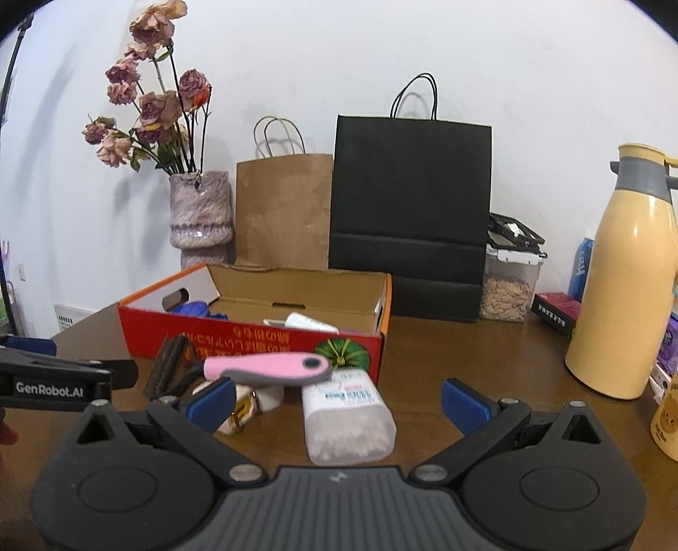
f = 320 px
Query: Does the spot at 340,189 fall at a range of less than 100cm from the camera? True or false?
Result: true
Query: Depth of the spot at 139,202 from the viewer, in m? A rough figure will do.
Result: The range from the camera to the spot at 139,202 is 0.68m.
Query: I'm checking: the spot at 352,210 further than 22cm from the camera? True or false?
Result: true
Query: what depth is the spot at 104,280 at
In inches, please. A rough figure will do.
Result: The distance from the camera to the spot at 104,280 is 31in.
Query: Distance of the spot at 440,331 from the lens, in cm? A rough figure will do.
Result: Along the camera's viewing axis, the spot at 440,331 is 46cm out.
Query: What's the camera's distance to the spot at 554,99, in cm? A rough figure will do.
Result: Looking through the camera, the spot at 554,99 is about 42cm away.
